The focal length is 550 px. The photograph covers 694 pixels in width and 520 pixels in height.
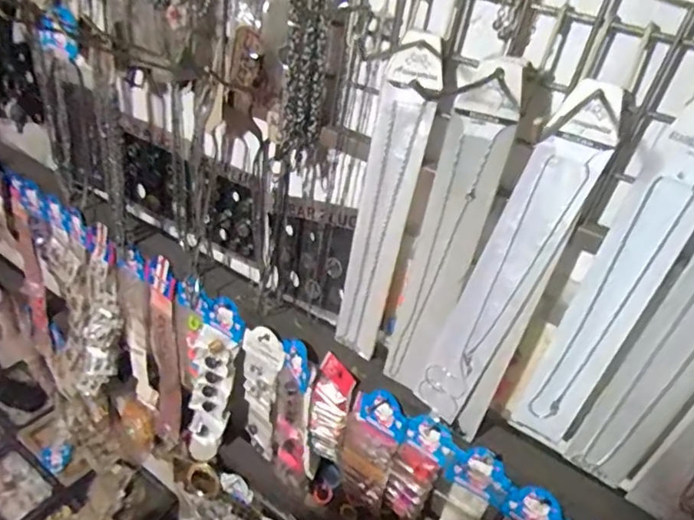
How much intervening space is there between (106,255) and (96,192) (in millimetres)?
87

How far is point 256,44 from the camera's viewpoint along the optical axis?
416mm

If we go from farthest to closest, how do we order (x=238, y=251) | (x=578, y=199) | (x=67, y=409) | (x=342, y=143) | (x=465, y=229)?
(x=67, y=409), (x=238, y=251), (x=342, y=143), (x=465, y=229), (x=578, y=199)

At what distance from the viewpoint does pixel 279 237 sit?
0.52m

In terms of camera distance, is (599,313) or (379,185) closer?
(599,313)

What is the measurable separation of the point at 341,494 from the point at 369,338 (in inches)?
9.66

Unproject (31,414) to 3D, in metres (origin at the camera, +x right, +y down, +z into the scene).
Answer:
(-0.637, 0.313, 1.073)

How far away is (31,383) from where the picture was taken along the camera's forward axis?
3.694 ft

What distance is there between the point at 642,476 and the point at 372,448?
22.2cm

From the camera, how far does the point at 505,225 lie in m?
0.38

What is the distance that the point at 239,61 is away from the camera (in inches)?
16.89

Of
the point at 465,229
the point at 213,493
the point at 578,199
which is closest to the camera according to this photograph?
the point at 578,199

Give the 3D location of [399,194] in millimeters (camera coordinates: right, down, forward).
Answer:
(40, -50, 418)

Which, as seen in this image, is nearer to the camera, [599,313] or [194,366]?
[599,313]

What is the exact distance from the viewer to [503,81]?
0.32 meters

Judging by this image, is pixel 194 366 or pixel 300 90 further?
pixel 194 366

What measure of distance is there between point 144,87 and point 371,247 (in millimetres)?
300

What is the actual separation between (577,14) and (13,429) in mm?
1176

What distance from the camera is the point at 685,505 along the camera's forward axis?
386 millimetres

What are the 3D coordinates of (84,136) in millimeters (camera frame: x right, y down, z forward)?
(-319, -150, 647)

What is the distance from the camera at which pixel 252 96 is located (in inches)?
17.25

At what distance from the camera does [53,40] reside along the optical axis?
577mm

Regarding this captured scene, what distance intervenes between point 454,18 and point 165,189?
0.37 metres
